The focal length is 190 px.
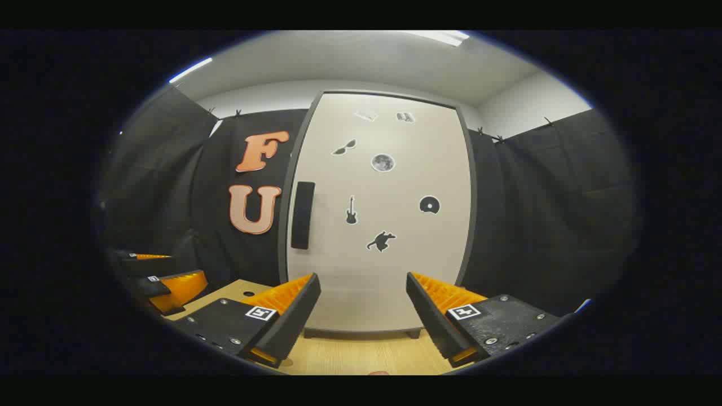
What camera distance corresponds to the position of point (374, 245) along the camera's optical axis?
12.09 inches

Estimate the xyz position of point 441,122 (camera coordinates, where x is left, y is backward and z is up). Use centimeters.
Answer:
(-18.9, -35.1, 22.9)

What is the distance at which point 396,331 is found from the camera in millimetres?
285

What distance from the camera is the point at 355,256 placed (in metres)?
0.30

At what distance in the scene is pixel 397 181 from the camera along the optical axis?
1.057ft

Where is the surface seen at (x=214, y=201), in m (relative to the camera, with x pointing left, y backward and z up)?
(0.625, -0.570, 0.031)

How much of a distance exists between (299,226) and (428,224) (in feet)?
0.76

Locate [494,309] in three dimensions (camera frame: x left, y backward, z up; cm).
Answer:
(-7.1, -6.1, -6.2)

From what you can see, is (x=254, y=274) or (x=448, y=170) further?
(x=254, y=274)

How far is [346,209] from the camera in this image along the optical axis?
312 mm

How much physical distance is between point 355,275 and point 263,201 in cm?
55.0

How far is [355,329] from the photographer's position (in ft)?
0.93

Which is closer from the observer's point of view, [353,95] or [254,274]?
[353,95]

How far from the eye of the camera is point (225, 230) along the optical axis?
1.941 feet

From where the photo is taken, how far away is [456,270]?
30.6 centimetres

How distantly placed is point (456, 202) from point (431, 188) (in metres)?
0.06

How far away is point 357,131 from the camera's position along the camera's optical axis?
333mm

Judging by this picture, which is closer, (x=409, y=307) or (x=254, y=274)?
(x=409, y=307)

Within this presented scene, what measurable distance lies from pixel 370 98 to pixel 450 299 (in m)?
0.44

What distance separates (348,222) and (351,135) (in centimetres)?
19.4

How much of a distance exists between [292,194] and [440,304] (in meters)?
0.30
